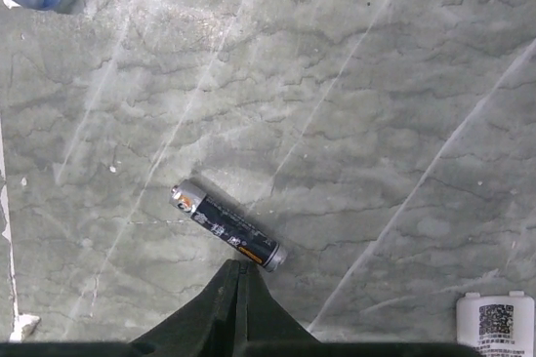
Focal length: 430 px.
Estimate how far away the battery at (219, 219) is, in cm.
14.3
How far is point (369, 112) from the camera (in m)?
0.127
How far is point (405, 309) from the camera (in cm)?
14.9
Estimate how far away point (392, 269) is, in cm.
14.4
